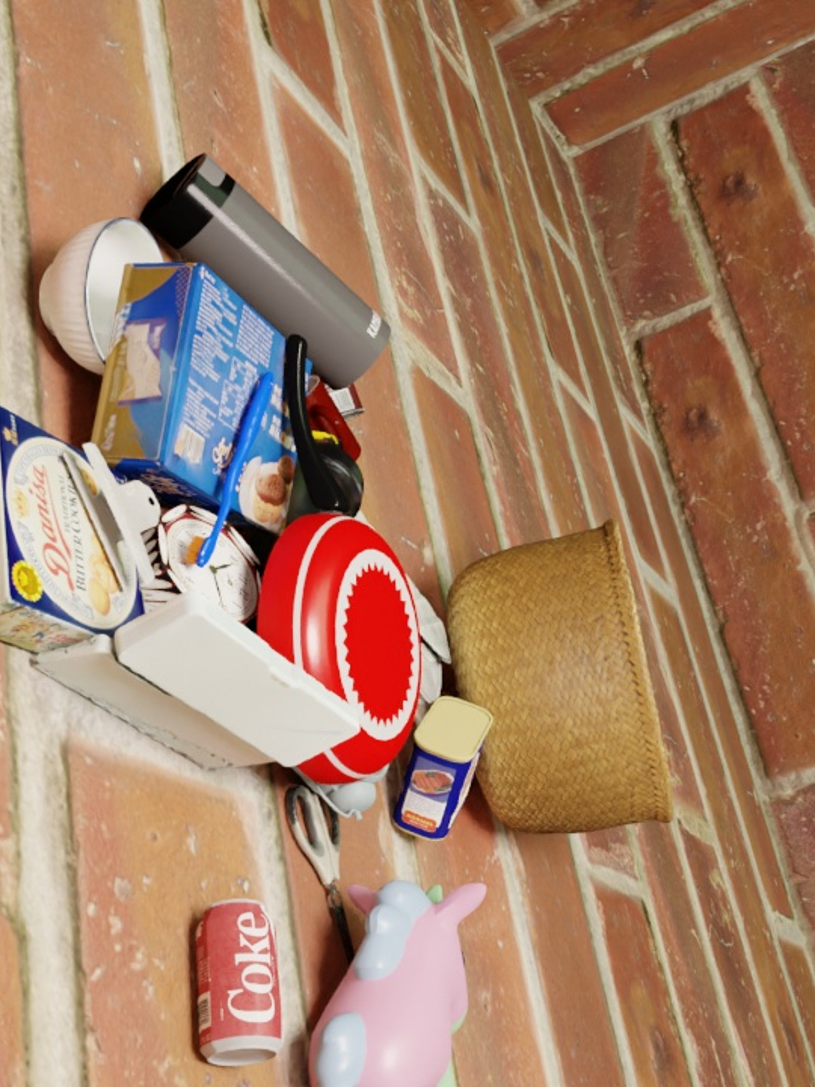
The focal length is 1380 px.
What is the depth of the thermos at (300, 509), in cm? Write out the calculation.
Opposite edges: (339, 439), (274, 636)
Real size across the view ≈ 17.9 cm
Apparent size = √((339 − 274)² + (636 − 439)²) = 207 px
Depth = focal length × real size ÷ apparent size = 1380 × 17.9 ÷ 207 = 119.3 cm
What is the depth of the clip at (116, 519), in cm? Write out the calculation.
Opposite edges: (89, 442), (166, 585)
Real size across the view ≈ 10.9 cm
Apparent size = √((166 − 89)² + (585 − 442)²) = 162 px
Depth = focal length × real size ÷ apparent size = 1380 × 10.9 ÷ 162 = 92.9 cm
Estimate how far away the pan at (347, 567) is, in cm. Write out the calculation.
Opposite edges: (287, 341), (398, 754)
Real size across the view ≈ 33.3 cm
Apparent size = √((398 − 287)² + (754 − 341)²) = 428 px
Depth = focal length × real size ÷ apparent size = 1380 × 33.3 ÷ 428 = 107.4 cm
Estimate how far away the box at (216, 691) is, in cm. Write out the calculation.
Opposite edges: (34, 658), (359, 728)
Real size across the view ≈ 22.0 cm
Apparent size = √((359 − 34)² + (728 − 658)²) = 332 px
Depth = focal length × real size ÷ apparent size = 1380 × 22.0 ÷ 332 = 91.4 cm
